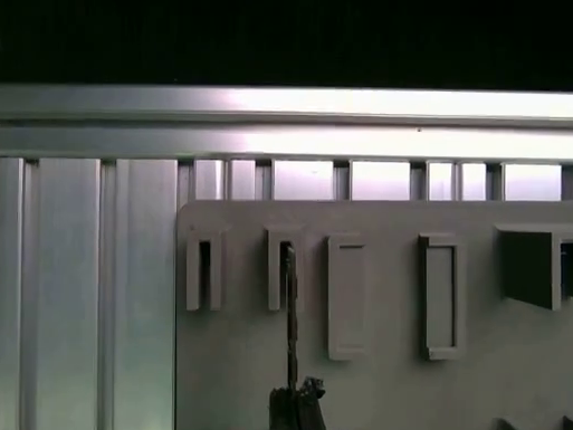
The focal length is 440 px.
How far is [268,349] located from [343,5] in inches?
36.91

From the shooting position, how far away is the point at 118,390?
0.716ft

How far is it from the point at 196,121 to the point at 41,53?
898 millimetres

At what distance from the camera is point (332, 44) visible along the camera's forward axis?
3.167 feet

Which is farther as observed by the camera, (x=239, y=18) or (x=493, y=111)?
(x=239, y=18)

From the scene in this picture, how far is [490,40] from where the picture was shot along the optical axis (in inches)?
39.42

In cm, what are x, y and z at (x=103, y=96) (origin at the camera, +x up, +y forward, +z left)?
(6.0, 21.8, 9.3)

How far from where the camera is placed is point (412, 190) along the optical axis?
0.232m

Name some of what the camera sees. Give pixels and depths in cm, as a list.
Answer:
- ribbed desk (40, 303): 21.6 cm
- grey fixture (393, 303): 22.2 cm

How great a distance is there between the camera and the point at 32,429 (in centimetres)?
21.6

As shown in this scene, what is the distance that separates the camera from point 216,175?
0.223 metres

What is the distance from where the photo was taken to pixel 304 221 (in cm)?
21.9

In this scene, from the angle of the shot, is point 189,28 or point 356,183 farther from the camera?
point 189,28

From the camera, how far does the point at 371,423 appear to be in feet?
0.725

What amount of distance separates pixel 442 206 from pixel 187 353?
0.147m

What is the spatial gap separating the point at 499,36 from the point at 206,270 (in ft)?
3.416

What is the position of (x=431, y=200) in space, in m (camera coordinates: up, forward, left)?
(0.007, 0.225, -0.072)

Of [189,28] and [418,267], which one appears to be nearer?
[418,267]
